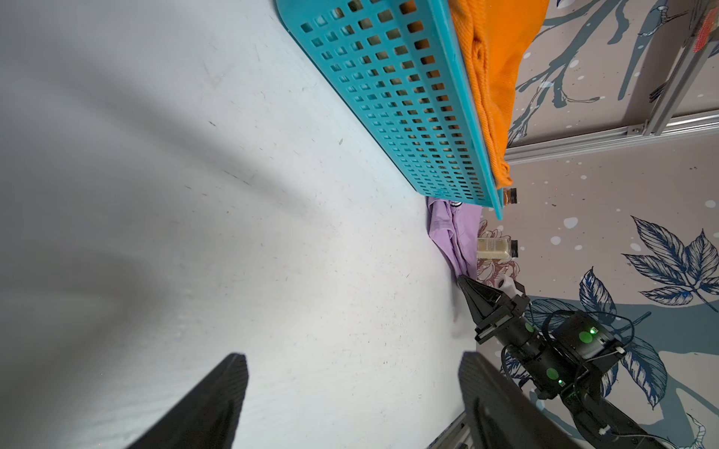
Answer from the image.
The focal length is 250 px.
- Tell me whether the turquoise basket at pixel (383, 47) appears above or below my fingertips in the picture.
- above
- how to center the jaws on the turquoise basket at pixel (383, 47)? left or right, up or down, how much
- right 1.6 centimetres, then up 10.7 centimetres
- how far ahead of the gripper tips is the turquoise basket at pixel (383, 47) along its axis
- 11.7 centimetres
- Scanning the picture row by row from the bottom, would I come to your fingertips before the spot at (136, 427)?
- no
